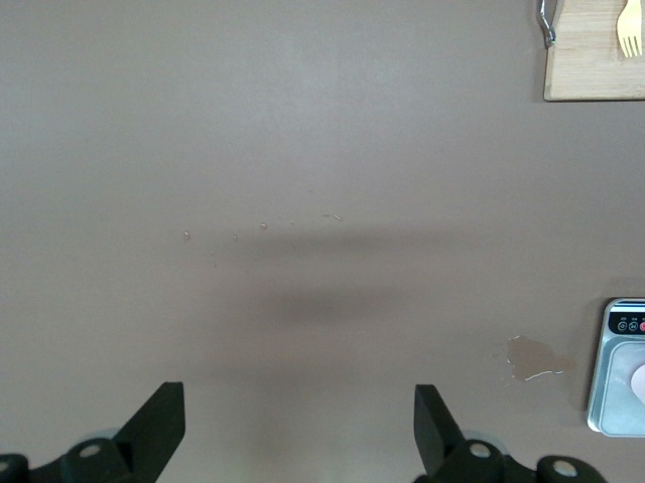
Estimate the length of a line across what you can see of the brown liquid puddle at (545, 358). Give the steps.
Real size ≈ 9.4 cm
Edge pixels: (507, 358), (572, 358)
Size in pixels = 572 - 507 = 65 px
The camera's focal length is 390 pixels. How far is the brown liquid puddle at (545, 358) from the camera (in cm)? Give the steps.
Depth = focal length × real size / size in pixels = 390 × 9.4 / 65 = 56.4 cm
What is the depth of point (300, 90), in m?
0.471
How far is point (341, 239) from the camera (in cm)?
51.6
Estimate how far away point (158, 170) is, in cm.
49.7
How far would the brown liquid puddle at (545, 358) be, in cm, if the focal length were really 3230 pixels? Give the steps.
Depth = focal length × real size / size in pixels = 3230 × 9.4 / 65 = 467.1 cm
